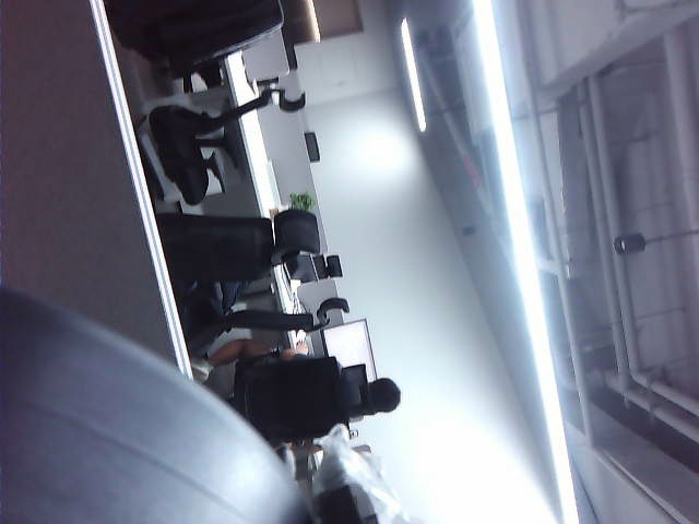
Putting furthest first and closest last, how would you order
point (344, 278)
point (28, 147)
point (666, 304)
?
point (344, 278), point (666, 304), point (28, 147)

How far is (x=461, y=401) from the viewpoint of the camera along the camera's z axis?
4.584 m

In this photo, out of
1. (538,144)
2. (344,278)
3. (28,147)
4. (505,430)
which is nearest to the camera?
(28,147)

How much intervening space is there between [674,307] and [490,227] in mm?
2253

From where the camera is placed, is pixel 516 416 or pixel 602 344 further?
pixel 516 416

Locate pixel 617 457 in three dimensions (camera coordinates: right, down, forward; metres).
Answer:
(1.790, 1.352, 3.411)

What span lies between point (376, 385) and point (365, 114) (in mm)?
3409

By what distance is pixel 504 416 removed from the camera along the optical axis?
4.549 m

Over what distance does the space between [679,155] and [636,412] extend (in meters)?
1.845

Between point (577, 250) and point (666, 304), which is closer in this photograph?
point (666, 304)

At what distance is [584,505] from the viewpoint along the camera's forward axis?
12.999 feet

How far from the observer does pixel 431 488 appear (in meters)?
4.298

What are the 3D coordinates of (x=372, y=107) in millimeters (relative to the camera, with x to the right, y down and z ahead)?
(186, -1660, 5395)

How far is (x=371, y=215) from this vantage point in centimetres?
521.5

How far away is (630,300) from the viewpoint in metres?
3.309

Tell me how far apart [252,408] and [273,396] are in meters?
0.152

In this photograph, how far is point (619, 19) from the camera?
2490 mm

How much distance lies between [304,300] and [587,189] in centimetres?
222.1

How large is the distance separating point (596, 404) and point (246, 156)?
3.084 meters

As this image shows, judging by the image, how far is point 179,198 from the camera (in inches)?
116.40

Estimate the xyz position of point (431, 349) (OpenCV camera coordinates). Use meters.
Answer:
(0.731, 0.860, 4.766)

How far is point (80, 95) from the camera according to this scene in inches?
11.56

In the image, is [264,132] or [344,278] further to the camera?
[344,278]
